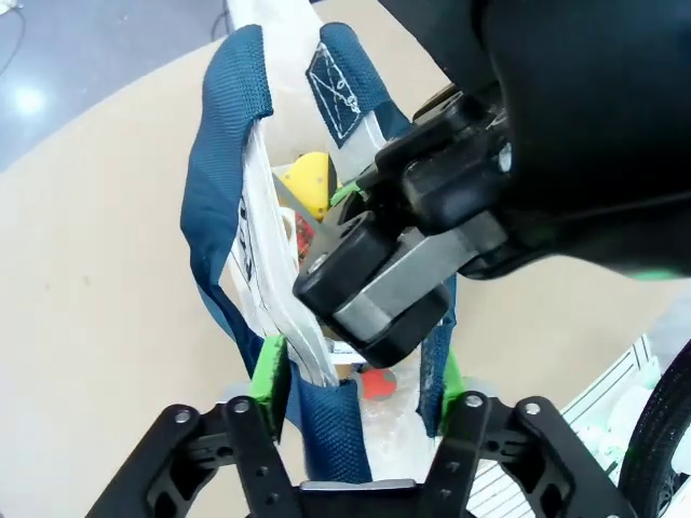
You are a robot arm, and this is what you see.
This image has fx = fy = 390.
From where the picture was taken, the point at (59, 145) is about 37 centimetres away.
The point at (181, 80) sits 39 centimetres from the camera.
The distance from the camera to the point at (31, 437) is 34 centimetres.
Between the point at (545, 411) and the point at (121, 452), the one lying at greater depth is the point at (121, 452).
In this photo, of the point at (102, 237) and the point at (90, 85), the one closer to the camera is the point at (102, 237).
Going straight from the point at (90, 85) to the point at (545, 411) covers 172 centimetres.
